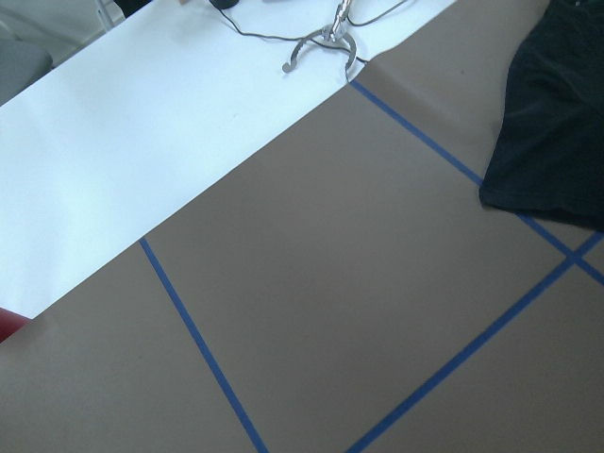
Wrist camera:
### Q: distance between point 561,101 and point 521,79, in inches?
2.6in

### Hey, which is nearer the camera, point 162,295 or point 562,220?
Point 562,220

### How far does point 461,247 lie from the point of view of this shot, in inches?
20.8in

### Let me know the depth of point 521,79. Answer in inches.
24.0in

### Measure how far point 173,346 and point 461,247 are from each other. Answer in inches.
14.9in

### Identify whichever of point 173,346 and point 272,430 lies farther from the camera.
Point 173,346

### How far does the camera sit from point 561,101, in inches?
22.5in

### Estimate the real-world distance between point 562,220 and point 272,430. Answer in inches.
16.2in

